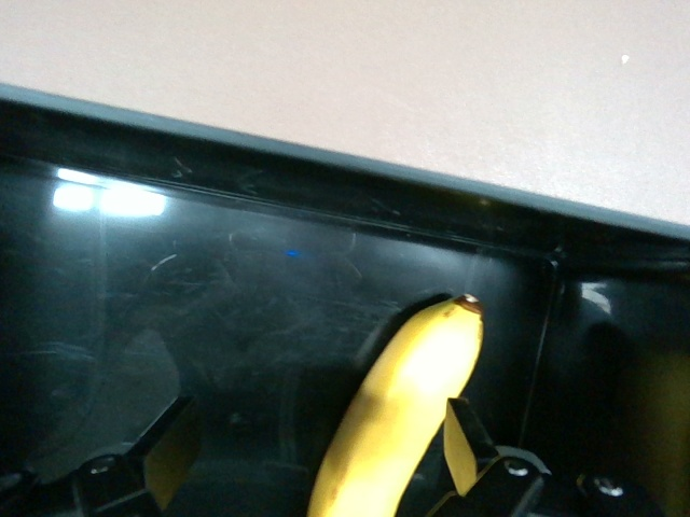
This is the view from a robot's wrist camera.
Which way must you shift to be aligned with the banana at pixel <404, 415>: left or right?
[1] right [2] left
1
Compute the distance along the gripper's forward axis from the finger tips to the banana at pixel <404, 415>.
1.0 cm
